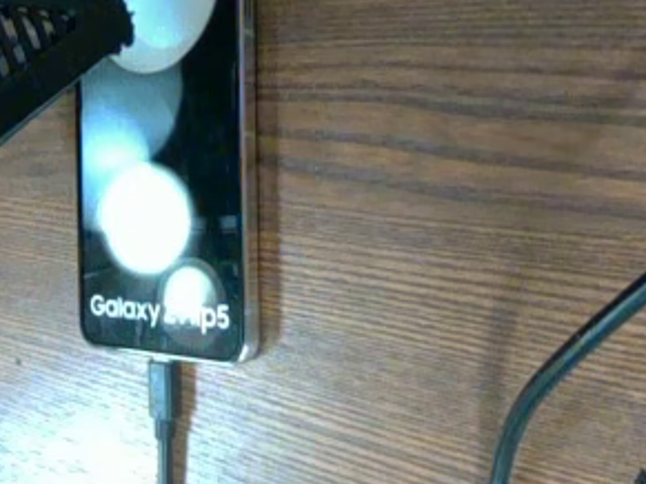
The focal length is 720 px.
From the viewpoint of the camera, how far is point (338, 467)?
20.2 centimetres

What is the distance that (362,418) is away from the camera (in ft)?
0.648

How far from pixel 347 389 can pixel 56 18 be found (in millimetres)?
125

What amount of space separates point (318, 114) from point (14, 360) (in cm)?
15.8

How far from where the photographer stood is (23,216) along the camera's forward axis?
0.267 metres

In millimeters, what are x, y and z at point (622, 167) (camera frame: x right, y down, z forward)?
(67, -17, 161)

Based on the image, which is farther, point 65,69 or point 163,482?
point 163,482

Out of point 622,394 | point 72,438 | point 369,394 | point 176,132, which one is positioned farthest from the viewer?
point 72,438

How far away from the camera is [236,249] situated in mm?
209

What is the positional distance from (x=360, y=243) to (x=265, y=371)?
0.163 feet

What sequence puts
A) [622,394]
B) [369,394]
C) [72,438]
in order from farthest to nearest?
[72,438] → [369,394] → [622,394]

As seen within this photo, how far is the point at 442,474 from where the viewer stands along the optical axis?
0.611ft

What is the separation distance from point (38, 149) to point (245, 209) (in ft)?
0.332

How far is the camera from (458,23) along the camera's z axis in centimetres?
17.9

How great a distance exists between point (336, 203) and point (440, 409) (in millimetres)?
61

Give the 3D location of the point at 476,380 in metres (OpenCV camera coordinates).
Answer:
(0.038, 0.034, 0.181)

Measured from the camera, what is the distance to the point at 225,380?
0.222 m

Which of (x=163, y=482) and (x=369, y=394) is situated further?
(x=163, y=482)

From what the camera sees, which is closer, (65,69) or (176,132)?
(65,69)

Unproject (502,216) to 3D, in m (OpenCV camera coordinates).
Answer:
(0.043, -0.006, 0.175)

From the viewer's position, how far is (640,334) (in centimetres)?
16.1

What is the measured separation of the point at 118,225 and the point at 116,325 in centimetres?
3.2

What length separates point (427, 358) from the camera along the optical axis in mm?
187
